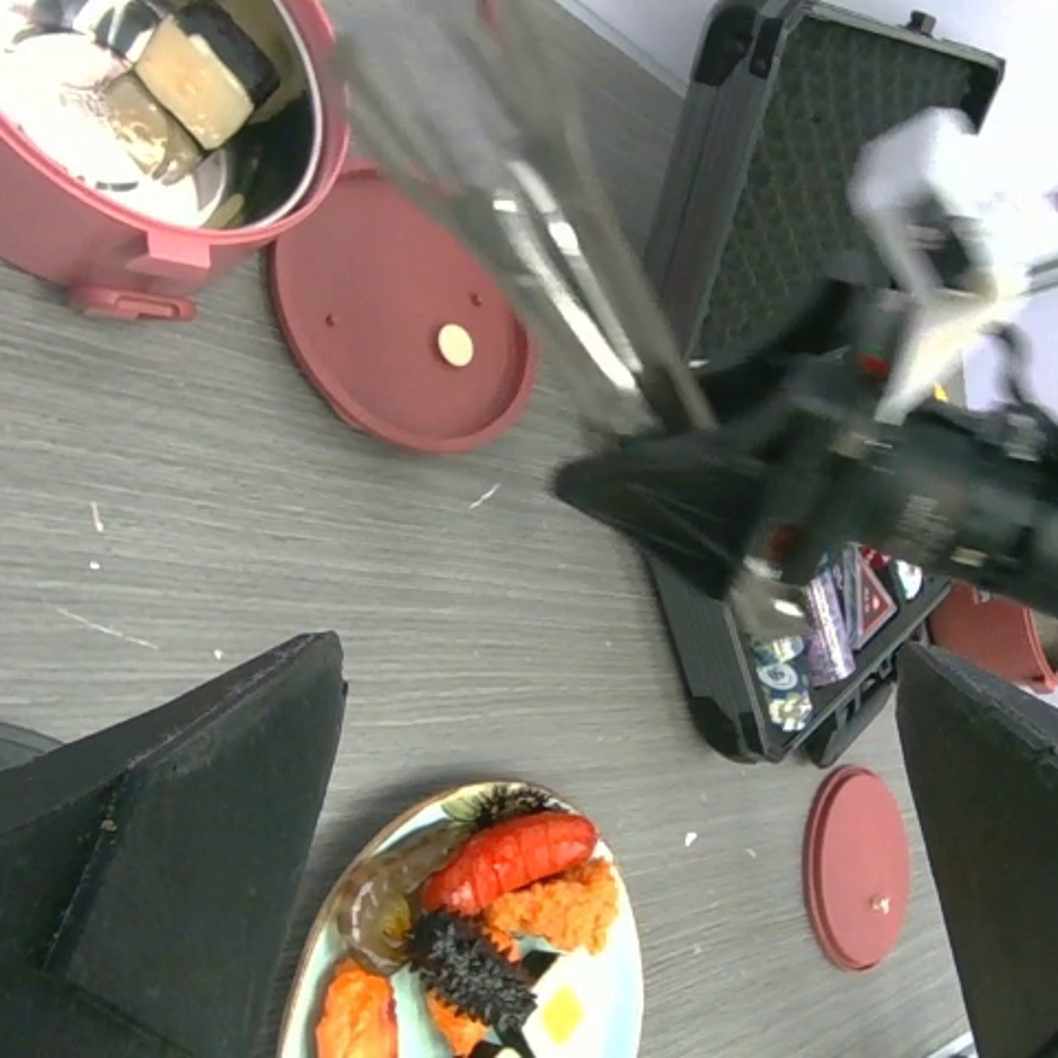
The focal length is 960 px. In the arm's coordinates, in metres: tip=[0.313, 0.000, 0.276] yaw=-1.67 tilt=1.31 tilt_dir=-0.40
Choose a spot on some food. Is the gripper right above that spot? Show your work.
Food: pixel (532, 847)
Going straight down, the gripper lands at: (39, 743)
Error right in the image ≈ 0.194 m
Error up in the image ≈ -0.034 m
Image right, in the arm's axes = (cos(yaw), sin(yaw)) = (cos(-1.67), sin(-1.67)) = (-0.099, -0.995)
Image up, in the arm's axes = (-sin(yaw), cos(yaw)) = (0.995, -0.099)
Move = error right × image right + error up × image up = 0.194 × (-0.099, -0.995) + (-0.034) × (0.995, -0.099) = (-0.053, -0.190) m
Target = tip + move = (0.313, 0.000) + (-0.053, -0.190) = (0.260, -0.190) m
Length of the move = √((-0.053)² + (-0.190)²) = 0.197 m
Lined up (within 0.02 m)? 0.197 ≥ 0.02, so no
